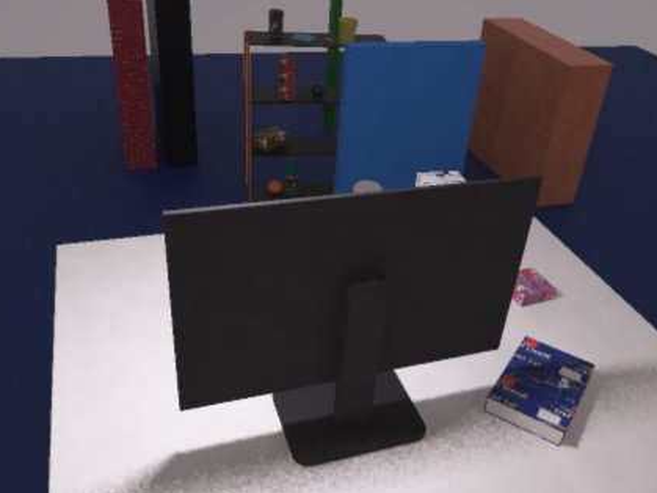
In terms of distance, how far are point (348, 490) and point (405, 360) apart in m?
0.215

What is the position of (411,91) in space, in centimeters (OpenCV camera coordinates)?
(32.8, -60.7, 261.3)

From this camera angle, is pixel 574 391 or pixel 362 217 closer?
pixel 362 217

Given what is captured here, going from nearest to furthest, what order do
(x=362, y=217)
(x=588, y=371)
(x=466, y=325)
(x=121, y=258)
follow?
1. (x=362, y=217)
2. (x=466, y=325)
3. (x=588, y=371)
4. (x=121, y=258)

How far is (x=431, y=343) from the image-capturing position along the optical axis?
1050 mm

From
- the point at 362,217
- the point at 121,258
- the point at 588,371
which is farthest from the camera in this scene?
the point at 121,258

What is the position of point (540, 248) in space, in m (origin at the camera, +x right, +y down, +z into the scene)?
(0.499, 0.006, 1.550)

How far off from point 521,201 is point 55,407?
2.559ft

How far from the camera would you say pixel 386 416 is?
3.509 feet

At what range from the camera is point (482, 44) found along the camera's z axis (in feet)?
8.513

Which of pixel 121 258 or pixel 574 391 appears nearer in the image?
pixel 574 391

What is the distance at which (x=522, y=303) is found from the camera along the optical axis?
53.04 inches

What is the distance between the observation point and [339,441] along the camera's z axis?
3.352 ft

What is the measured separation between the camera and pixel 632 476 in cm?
100.5

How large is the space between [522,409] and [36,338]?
2.036 meters

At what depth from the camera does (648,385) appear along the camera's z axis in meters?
1.177

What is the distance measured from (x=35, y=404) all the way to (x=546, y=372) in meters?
1.788

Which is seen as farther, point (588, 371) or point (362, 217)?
point (588, 371)

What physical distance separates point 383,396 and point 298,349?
8.61 inches

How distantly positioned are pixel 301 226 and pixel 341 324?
185 millimetres

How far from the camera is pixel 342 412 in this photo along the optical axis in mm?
1031

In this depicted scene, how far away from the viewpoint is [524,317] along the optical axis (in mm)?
1324

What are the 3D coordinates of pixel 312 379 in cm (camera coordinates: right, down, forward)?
(-2.3, 20.0, 100.9)
